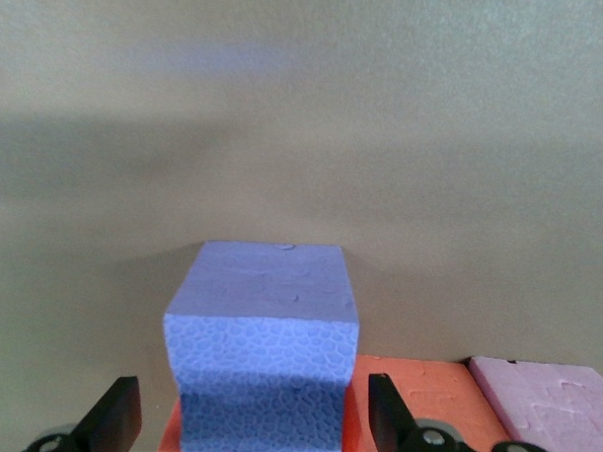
offset fingertips→the purple block located at (547, 405), gripper frame, all three axes
Give it in inches. Round it.
=> right 5, then down 0, then back 0
How far from the tips of my gripper is the blue block located at (261, 326) in inches? Round it. Leave out the unit.
=> 2
